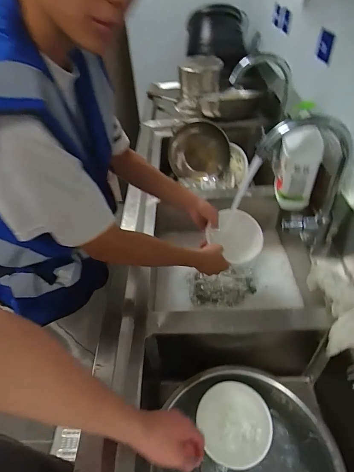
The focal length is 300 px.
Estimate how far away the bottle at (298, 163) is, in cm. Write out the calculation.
Edges: (313, 104), (280, 208)
Actual size ≈ 28.5 cm
Size in pixels = √((313 - 280)² + (208 - 104)²) = 109 px
Distance = focal length · actual size / size in pixels = 300 · 28.5 / 109 = 78.4 cm
